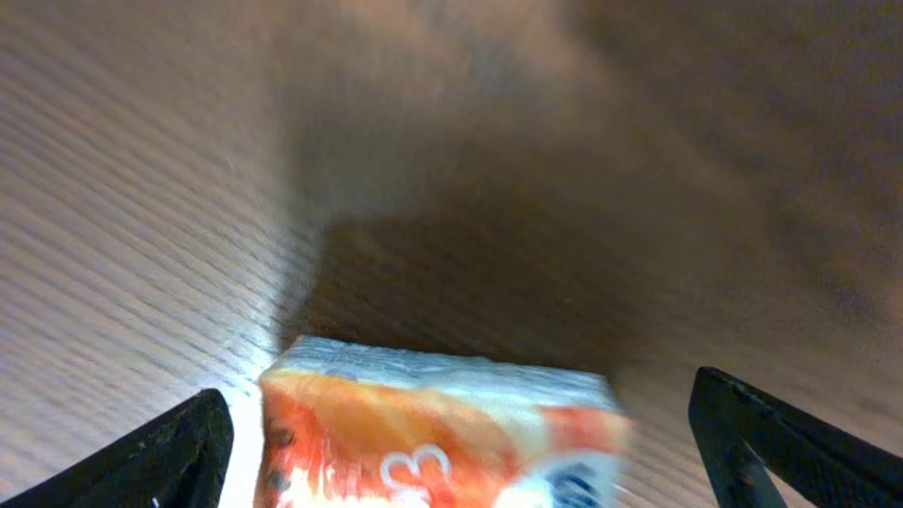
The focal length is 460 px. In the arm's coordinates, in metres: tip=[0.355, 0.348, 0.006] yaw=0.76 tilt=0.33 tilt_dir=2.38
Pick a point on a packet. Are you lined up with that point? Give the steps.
Packet: at (409, 429)
Where the gripper would land: (446, 420)
Gap right in the picture: about -0.006 m
Gap up in the picture: about 0.002 m
Picture right, in the arm's axes = (cos(yaw), sin(yaw)) = (cos(0.76), sin(0.76)) = (0.725, 0.689)
Picture up, in the arm's axes = (-sin(yaw), cos(yaw)) = (-0.689, 0.725)
Move = gap right * picture right + gap up * picture up = -0.006 * (0.725, 0.689) + 0.002 * (-0.689, 0.725) = (-0.006, -0.003) m
New position = tip + move = (0.355, 0.348) + (-0.006, -0.003) = (0.349, 0.345) m
Distance to move = sqrt((-0.006)^2 + (-0.003)^2) = 0.007 m
Lined up (within 0.02 m)? 0.007 < 0.02, so yes
